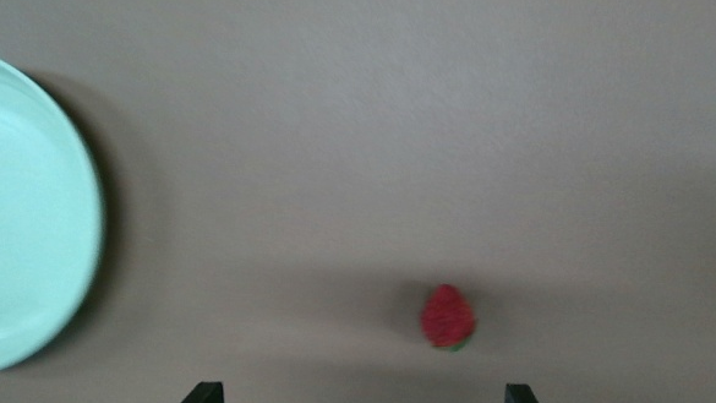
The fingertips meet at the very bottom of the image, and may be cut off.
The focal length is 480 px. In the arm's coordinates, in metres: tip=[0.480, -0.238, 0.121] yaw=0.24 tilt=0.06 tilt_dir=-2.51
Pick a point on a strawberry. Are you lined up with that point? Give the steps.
Strawberry: at (449, 315)
Spot straight below the gripper: (389, 292)
Offset right in the picture ≈ 0.034 m
Offset up in the picture ≈ -0.006 m
Picture right, in the arm's axes = (cos(yaw), sin(yaw)) = (cos(0.24), sin(0.24)) = (0.971, 0.238)
Picture up, in the arm's axes = (-sin(yaw), cos(yaw)) = (-0.238, 0.971)
Move = offset right × picture right + offset up × picture up = 0.034 × (0.971, 0.238) + (-0.006) × (-0.238, 0.971) = (0.034, 0.002) m
Target = tip + move = (0.480, -0.238) + (0.034, 0.002) = (0.514, -0.236) m
Distance to move = √(0.034² + 0.002²) = 0.034 m
Lined up (within 0.02 m)? 0.034 ≥ 0.02, so no
